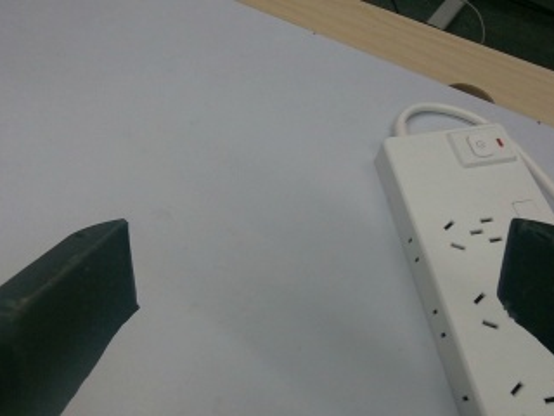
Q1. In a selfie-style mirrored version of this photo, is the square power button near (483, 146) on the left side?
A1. Yes

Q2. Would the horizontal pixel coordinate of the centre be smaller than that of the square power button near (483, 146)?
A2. Yes

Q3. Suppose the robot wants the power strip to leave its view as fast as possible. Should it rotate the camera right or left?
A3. Left

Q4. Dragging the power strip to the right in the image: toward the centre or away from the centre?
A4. Away from the centre

